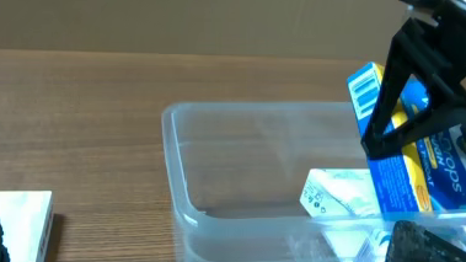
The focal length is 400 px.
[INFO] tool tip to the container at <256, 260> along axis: 7.7 centimetres
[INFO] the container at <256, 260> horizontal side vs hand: Right
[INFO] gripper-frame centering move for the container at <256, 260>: Right by 3.0 centimetres, down by 9.2 centimetres
